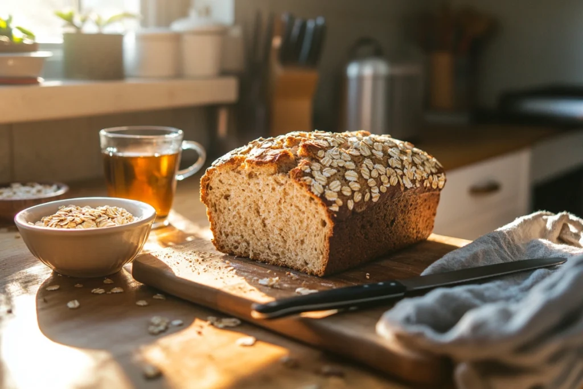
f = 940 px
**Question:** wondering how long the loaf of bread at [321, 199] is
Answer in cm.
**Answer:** It's 23.7 centimetres long.

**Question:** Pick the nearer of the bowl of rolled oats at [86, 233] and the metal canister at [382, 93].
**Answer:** The bowl of rolled oats sits closer.

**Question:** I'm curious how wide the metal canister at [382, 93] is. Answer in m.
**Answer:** Just about 0.161 metres.

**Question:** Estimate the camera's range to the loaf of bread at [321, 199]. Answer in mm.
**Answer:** About 907 millimetres.

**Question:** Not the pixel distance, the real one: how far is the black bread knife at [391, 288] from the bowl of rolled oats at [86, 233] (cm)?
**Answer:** Straight line: 29.1 centimetres.

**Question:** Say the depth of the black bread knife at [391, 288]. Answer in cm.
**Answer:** 83.5 centimetres, roughly.

